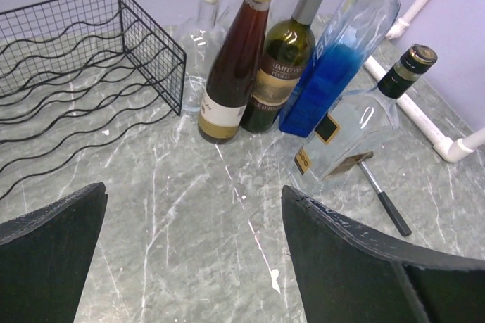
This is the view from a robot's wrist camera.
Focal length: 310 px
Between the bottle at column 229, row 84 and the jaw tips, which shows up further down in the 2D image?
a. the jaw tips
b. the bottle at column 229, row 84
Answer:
a. the jaw tips
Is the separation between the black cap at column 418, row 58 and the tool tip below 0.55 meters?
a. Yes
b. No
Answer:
a. Yes
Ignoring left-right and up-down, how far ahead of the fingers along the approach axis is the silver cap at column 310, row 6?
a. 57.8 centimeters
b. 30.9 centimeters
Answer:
b. 30.9 centimeters
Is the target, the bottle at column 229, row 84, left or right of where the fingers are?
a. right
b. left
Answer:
a. right
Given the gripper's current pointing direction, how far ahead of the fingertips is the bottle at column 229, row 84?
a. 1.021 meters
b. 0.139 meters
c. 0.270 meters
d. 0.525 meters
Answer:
c. 0.270 meters
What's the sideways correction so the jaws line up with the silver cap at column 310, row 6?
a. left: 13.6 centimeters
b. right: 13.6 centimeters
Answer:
b. right: 13.6 centimeters
